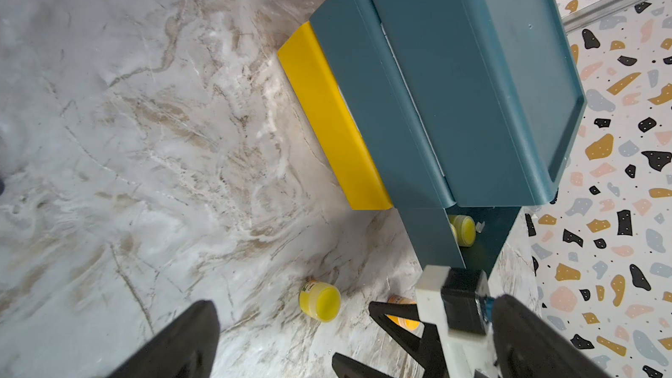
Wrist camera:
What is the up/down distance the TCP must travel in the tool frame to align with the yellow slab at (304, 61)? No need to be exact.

0.03 m up

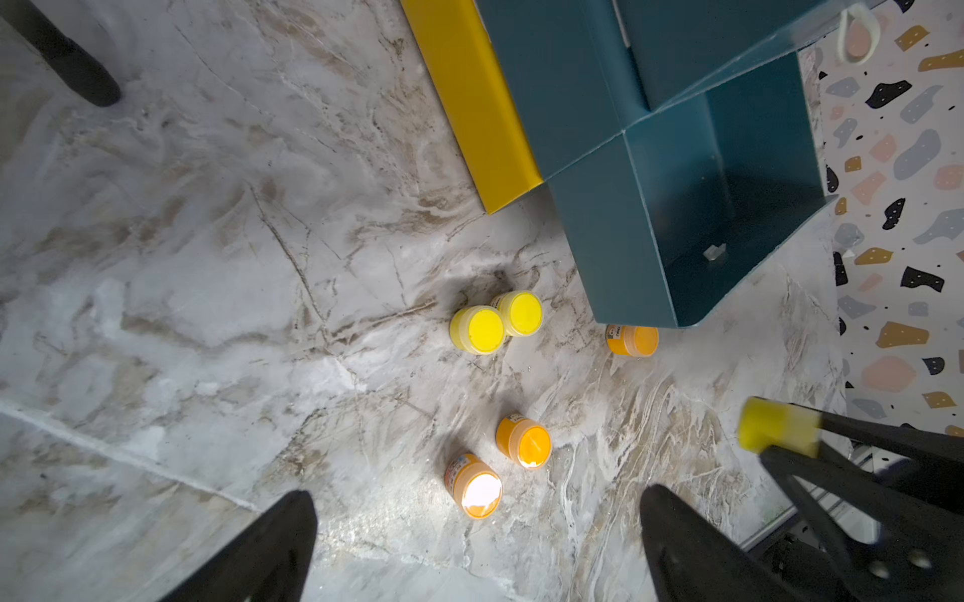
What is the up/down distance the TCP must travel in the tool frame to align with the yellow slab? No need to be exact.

0.15 m up

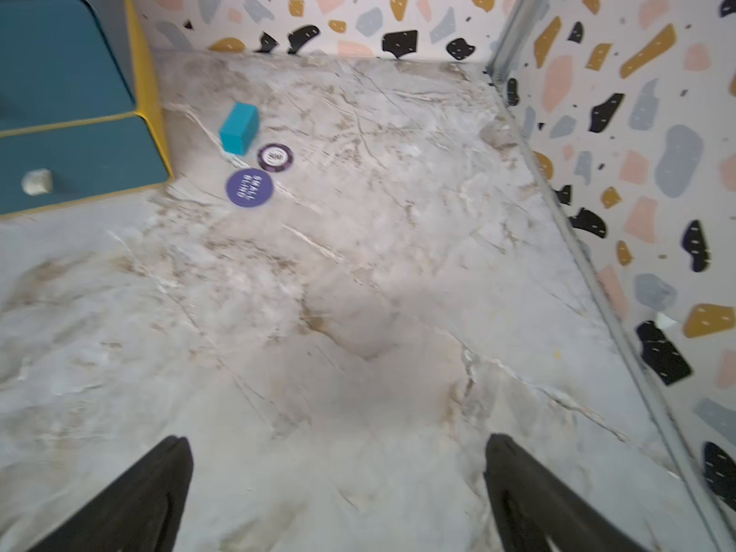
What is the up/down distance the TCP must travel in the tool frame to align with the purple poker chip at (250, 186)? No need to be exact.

0.02 m up

